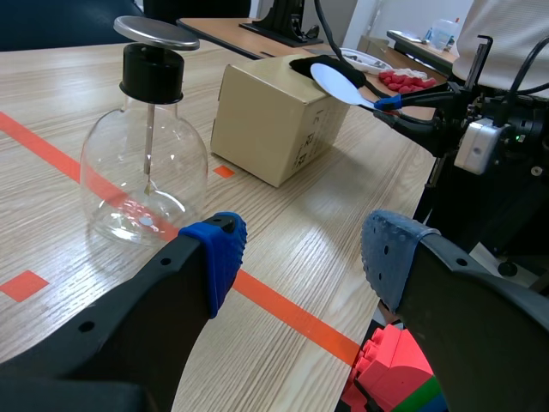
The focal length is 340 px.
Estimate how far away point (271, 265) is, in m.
0.291
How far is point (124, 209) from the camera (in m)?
0.240
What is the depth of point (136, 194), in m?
0.235
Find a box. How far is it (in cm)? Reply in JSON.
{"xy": [277, 120], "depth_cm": 34.2}
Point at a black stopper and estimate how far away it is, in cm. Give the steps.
Pixel: (153, 69)
Edges: (123, 71), (182, 77)
Size in the image = √((182 − 123)² + (77 − 71)²) = 59 px
Actual size ≈ 3.5 cm
Distance = focal length × actual size ÷ size in the image = 340 × 3.5 ÷ 59 = 20.2 cm
